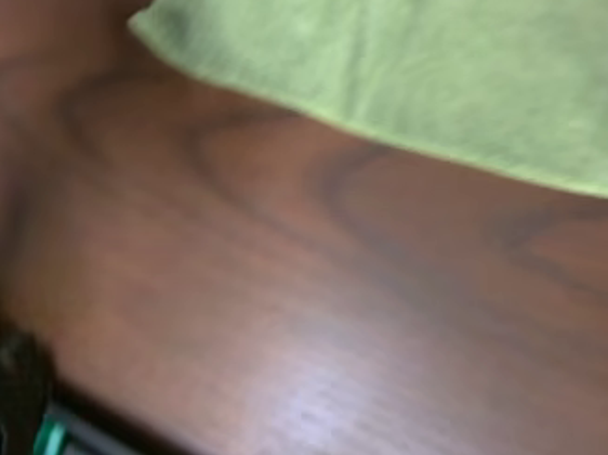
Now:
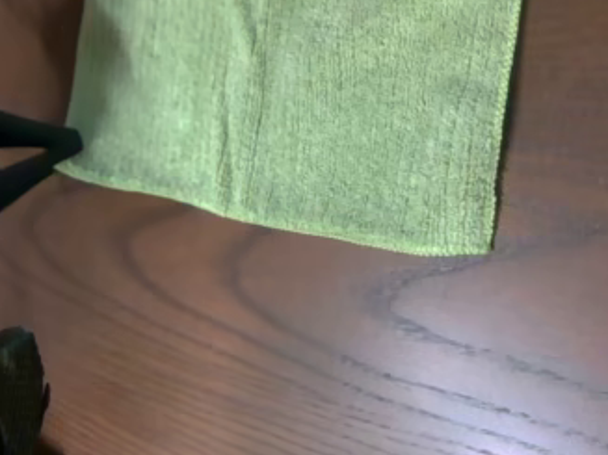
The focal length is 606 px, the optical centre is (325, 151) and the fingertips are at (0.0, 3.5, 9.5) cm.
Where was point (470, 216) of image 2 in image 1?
out of view
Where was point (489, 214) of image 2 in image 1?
out of view
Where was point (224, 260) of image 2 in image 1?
[323, 173]
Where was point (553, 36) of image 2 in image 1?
out of view
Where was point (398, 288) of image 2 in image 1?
[530, 225]
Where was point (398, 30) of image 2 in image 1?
out of view
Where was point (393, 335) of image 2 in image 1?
[514, 271]
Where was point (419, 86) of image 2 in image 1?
[597, 37]
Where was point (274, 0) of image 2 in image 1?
out of view
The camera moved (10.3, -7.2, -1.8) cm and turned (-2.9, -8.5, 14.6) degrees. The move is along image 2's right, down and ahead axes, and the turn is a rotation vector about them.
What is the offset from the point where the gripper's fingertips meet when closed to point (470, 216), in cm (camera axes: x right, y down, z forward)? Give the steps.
Same point in image 1: out of view, so can't triangulate
Estimated depth ≈ 25.2 cm
Right of the camera = (x - centre x) · depth / focal length = (470 - 325) · 25.2 / 606 = 6.0 cm
Down from the camera = (y - centre y) · depth / focal length = (216 - 151) · 25.2 / 606 = 2.7 cm
From the fingertips = (right, down, depth) - fingertips = (6.0, 2.7, 25.2) - (0.0, 3.5, 9.5) = (6.0, -0.8, 15.7) cm
If I closed now, would that point be between the fingertips? no
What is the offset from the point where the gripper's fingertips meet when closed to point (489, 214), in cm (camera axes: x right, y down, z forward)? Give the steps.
Same point in image 1: out of view, so can't triangulate
Estimated depth ≈ 25.1 cm
Right of the camera = (x - centre x) · depth / focal length = (489 - 325) · 25.1 / 606 = 6.8 cm
Down from the camera = (y - centre y) · depth / focal length = (214 - 151) · 25.1 / 606 = 2.6 cm
From the fingertips = (right, down, depth) - fingertips = (6.8, 2.6, 25.1) - (0.0, 3.5, 9.5) = (6.8, -0.9, 15.6) cm
If I closed now, would that point be between the fingertips? no
